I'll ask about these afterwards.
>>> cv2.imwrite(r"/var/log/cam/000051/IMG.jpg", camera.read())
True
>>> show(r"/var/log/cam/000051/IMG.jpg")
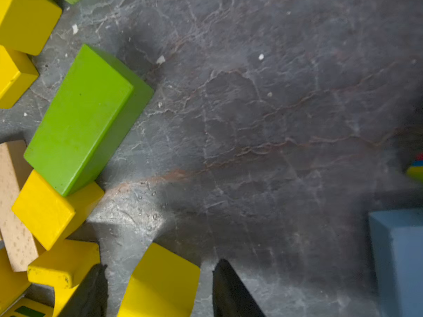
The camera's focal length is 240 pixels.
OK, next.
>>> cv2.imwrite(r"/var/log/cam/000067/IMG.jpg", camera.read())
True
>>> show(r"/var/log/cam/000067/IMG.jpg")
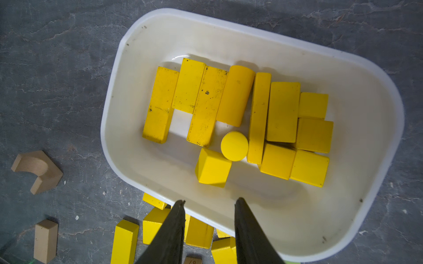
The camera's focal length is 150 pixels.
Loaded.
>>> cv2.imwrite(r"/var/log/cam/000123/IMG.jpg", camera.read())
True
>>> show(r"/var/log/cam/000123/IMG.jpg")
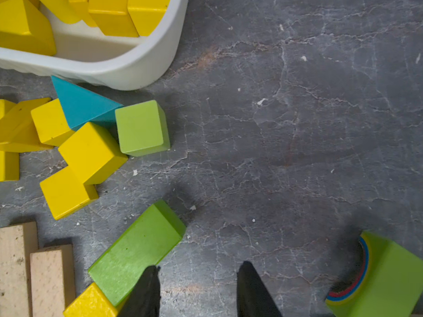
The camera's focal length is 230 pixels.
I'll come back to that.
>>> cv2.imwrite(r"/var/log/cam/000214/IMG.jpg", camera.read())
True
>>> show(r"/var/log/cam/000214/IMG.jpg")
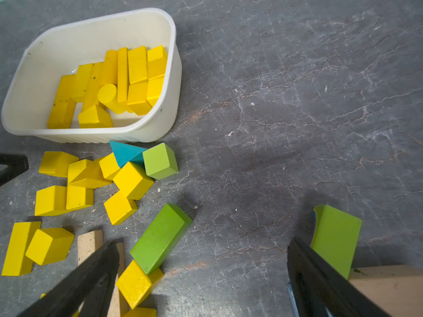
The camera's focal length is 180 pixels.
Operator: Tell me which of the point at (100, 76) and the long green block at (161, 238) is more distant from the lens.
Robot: point at (100, 76)
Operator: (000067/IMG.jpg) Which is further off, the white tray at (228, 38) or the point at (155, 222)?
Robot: point at (155, 222)
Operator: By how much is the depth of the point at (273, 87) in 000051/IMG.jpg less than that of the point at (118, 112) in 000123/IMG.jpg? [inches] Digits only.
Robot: 1.5
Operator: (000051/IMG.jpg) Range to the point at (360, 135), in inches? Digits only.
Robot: 4.6
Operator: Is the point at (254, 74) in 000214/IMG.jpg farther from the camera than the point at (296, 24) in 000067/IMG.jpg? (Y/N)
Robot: Y.
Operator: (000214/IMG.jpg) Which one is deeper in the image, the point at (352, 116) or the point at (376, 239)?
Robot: point at (352, 116)
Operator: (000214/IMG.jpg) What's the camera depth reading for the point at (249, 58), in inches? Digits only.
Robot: 10.0
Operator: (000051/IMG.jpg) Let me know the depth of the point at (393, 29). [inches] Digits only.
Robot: 4.3
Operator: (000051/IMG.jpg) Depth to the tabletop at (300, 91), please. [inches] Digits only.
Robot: 4.5
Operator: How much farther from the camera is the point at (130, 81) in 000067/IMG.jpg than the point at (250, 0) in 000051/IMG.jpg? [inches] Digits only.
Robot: 2.4
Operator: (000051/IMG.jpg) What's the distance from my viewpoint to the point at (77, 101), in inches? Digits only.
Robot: 3.6
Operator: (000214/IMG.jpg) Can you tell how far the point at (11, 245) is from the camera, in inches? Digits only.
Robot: 8.9
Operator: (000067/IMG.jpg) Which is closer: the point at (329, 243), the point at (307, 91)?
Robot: point at (329, 243)
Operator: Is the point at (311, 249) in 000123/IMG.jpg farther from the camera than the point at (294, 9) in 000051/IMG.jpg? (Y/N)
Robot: Y.
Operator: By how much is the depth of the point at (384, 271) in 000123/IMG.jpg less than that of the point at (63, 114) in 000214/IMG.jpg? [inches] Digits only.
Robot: 4.5
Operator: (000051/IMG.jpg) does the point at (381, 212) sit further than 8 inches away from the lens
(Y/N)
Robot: N.
